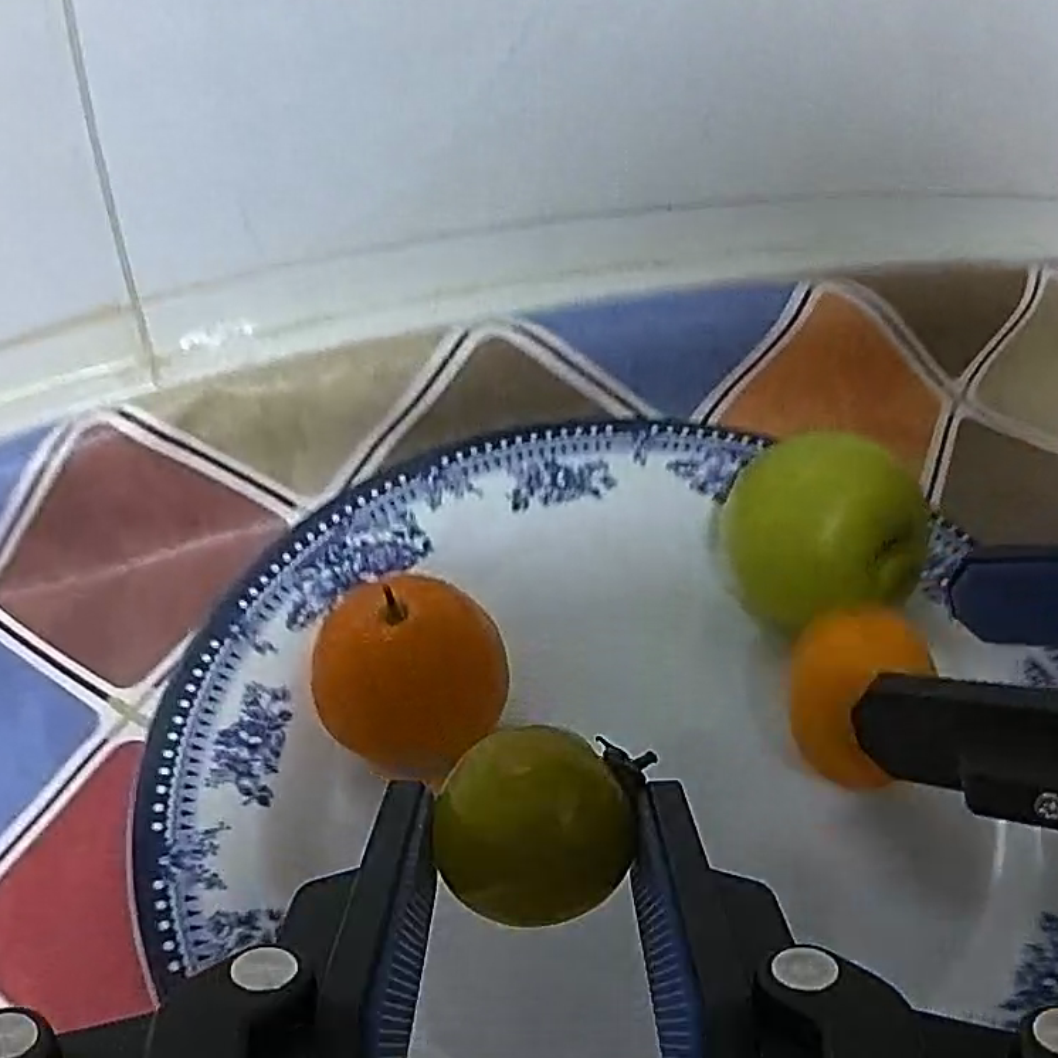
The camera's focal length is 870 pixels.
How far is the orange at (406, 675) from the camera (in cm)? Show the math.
Physical size: about 3.9 cm
Edges: (351, 749), (467, 595)
Apparent size = sqrt((467 - 351)^2 + (749 - 595)^2) = 193 px
Distance = focal length * physical size / apparent size = 870 * 3.9 / 193 = 17.6 cm
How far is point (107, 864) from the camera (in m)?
0.17
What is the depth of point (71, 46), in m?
0.16
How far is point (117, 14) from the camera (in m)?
0.16
